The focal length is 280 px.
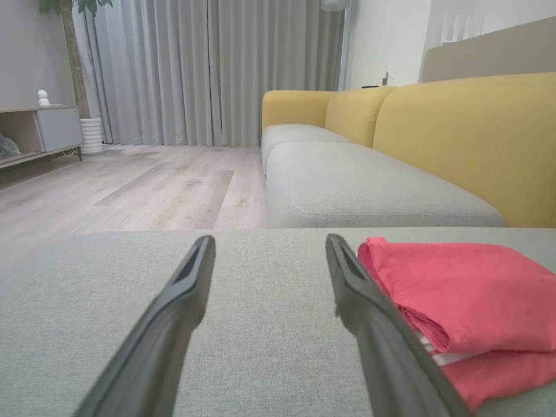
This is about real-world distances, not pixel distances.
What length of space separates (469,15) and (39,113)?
9.257ft

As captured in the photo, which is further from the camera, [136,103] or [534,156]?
[136,103]

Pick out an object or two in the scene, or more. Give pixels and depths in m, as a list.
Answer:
- yellow-backed grey sofa [505, 144]: 0.745 m

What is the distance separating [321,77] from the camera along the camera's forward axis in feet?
10.890

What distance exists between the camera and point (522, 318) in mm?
217

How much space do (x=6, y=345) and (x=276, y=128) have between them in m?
2.213

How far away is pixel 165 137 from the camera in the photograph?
3.420 m

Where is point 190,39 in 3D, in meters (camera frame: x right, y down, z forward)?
(-0.950, -1.849, 3.092)

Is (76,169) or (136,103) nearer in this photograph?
(76,169)

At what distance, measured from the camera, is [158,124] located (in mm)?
3357

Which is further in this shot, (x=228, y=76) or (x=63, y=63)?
(x=228, y=76)

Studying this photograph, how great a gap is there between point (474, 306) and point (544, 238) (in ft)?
1.192

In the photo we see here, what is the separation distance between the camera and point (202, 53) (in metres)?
3.148

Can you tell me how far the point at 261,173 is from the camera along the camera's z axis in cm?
226.0

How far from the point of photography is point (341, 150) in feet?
4.159

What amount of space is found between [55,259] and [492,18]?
2.097 meters

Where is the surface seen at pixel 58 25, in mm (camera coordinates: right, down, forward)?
(-2057, -1724, 2553)

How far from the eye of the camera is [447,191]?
29.70 inches
